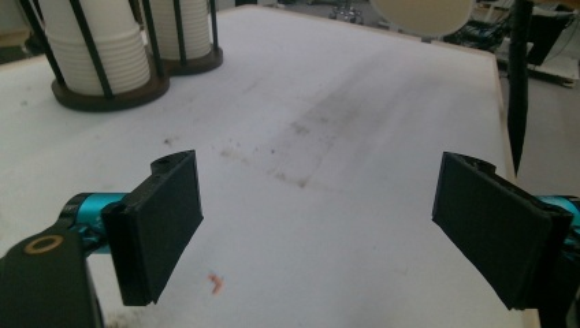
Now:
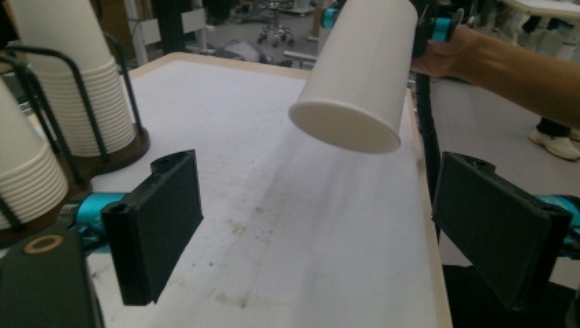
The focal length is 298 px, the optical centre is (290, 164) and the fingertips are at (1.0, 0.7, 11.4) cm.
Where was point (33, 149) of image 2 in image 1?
[128, 24]
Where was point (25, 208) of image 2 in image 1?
[117, 79]
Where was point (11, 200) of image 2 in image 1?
[107, 67]
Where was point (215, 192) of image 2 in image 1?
[281, 101]
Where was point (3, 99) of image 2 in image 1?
out of view
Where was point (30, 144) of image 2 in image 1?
[127, 18]
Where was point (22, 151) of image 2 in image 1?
[120, 22]
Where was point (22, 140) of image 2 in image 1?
[122, 12]
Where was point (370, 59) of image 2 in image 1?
out of view
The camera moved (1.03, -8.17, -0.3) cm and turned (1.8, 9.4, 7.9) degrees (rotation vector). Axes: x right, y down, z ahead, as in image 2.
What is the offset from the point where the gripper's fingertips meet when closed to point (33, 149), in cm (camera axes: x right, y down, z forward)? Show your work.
In image 1: (128, 24)
Lens distortion: small
With the camera's turn undone = (128, 24) rotated by (-1.8, -9.4, -7.9) degrees = (41, 49)
Shift in y = 49 - 149 = -100 px
Pixels from centre = 49 - 164 = -115 px
Depth = (focal length · move down - pixels from centre · move ahead) / shift = (298 · (-8.17) - (-115) · (-0.3)) / (-100) = (-2434.66 - 34.5) / (-100) = -2469.16 / (-100) = 24.7 cm
Right of the camera ≈ -21.5 cm
Down from the camera ≈ -1.2 cm
From the fingertips = (right, down, depth) - fingertips = (-21.5, -1.2, 24.7) - (1.0, 0.7, 11.4) = (-22.5, -1.9, 13.3) cm
Would the fingertips close on that exact spot? no
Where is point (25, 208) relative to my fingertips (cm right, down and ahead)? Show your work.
In image 1: (117, 79)
Lens distortion: small
With the camera's turn undone = (117, 79) rotated by (-1.8, -9.4, -7.9) degrees = (35, 110)
Shift in y = 110 - 208 = -98 px
Pixels from centre = 110 - 164 = -54 px
Depth = (focal length · move down - pixels from centre · move ahead) / shift = (298 · (-8.17) - (-54) · (-0.3)) / (-98) = (-2434.66 - 16.2) / (-98) = -2450.86 / (-98) = 25.0 cm
Right of the camera ≈ -22.5 cm
Down from the camera ≈ 3.8 cm
From the fingertips = (right, down, depth) - fingertips = (-22.5, 3.8, 25.0) - (1.0, 0.7, 11.4) = (-23.5, 3.1, 13.6) cm
Would the fingertips close on that exact spot? no
